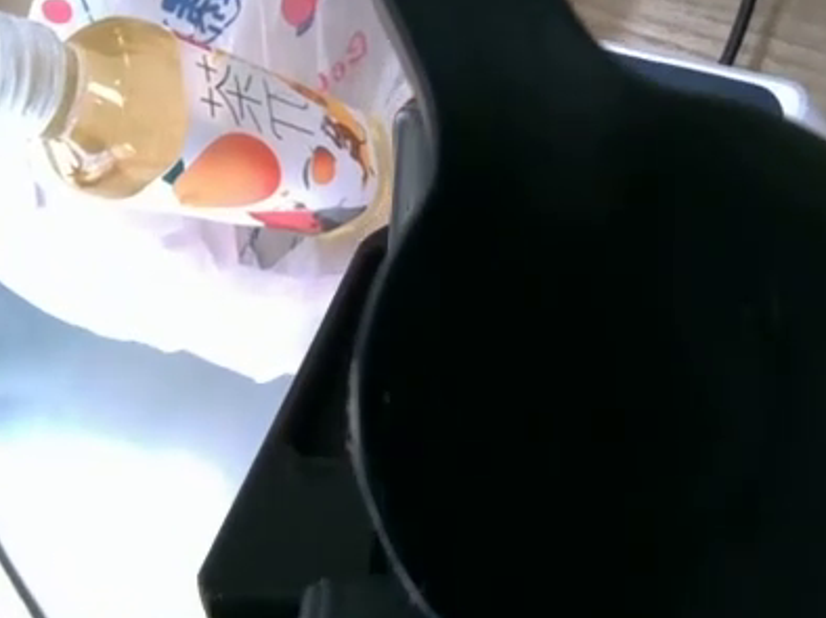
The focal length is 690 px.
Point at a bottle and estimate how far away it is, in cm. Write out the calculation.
Location: (179, 133)
Opposite edges: (150, 206), (183, 41)
Size in pixels = √((183 − 150)² + (206 − 41)²) = 168 px
Physical size ≈ 6.4 cm
Distance from the camera = focal length × physical size ÷ size in pixels = 690 × 6.4 ÷ 168 = 26.3 cm
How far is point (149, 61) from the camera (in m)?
0.251
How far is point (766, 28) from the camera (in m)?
0.266
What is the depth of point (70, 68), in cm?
23.3
